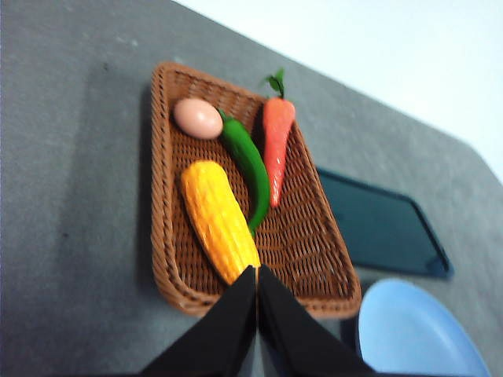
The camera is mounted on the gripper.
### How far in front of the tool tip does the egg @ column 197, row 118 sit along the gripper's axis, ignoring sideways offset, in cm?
Approximately 29.9 cm.

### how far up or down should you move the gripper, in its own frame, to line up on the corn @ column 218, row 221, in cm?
Down: 6.3 cm.

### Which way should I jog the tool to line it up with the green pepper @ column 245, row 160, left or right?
Left.

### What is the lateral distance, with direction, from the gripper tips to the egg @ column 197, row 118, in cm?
Left: 6.8 cm.

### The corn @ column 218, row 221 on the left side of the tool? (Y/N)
Y.

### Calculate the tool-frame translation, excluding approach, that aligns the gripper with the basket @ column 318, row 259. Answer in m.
Right: 0.062 m, down: 0.127 m.

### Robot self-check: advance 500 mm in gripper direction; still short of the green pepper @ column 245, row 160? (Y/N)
N.

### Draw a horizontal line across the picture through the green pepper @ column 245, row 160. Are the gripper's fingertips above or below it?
Below.

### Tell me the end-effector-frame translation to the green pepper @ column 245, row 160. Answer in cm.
Left: 1.5 cm, down: 4.3 cm, forward: 29.6 cm.

